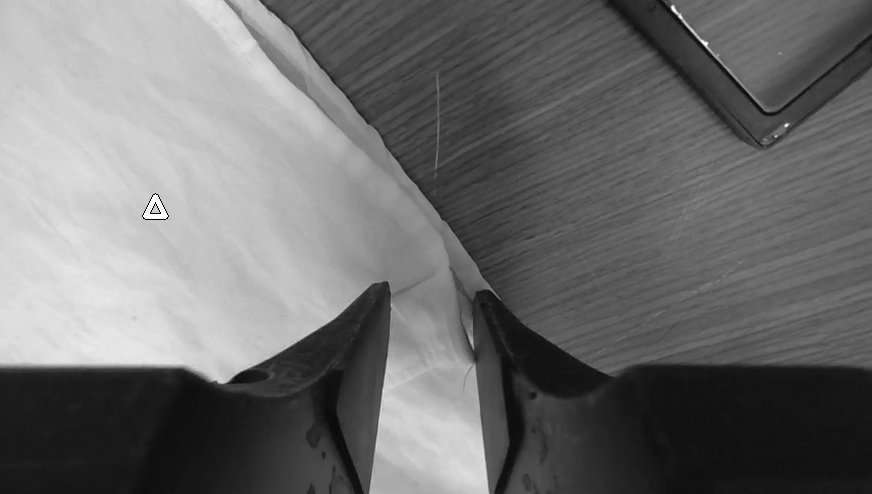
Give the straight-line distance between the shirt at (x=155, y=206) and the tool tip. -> 105 mm
